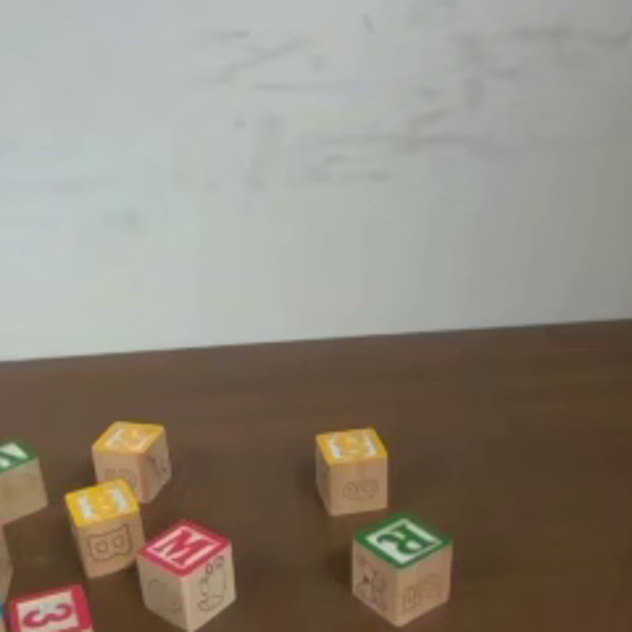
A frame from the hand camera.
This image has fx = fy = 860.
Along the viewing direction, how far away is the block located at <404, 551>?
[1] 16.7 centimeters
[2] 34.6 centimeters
2

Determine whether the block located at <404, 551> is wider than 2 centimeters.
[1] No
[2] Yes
2

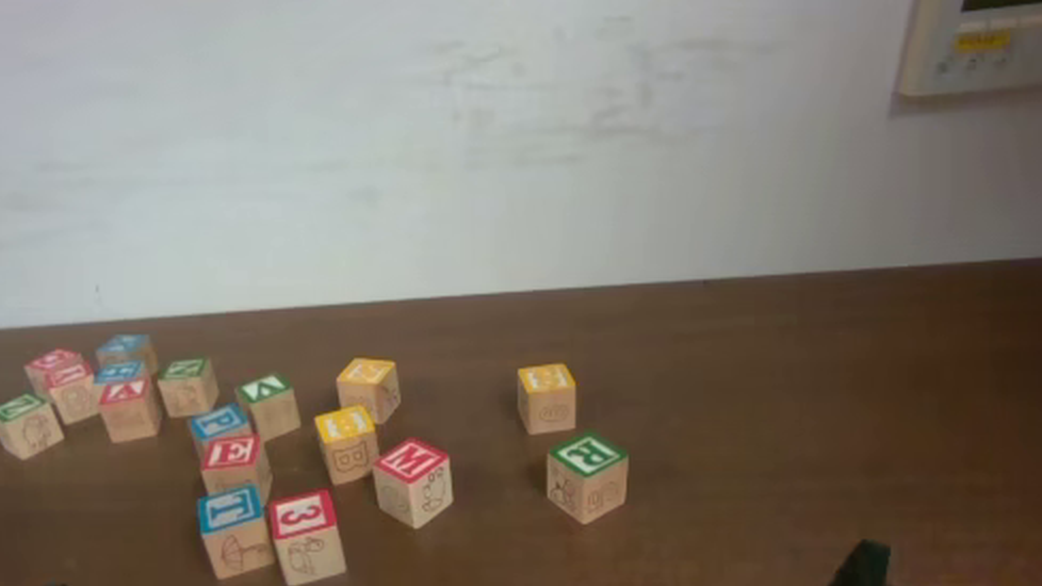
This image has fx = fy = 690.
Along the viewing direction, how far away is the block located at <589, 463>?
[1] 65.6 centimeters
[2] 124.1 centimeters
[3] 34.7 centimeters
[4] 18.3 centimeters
3

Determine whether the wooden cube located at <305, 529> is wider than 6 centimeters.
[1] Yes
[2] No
2

